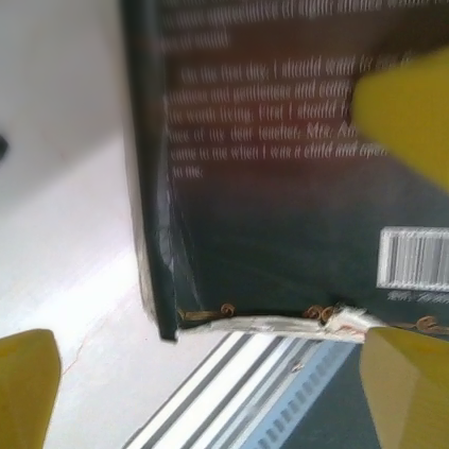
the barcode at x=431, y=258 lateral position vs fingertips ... 7 centimetres to the right
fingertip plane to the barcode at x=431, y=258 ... 4 centimetres
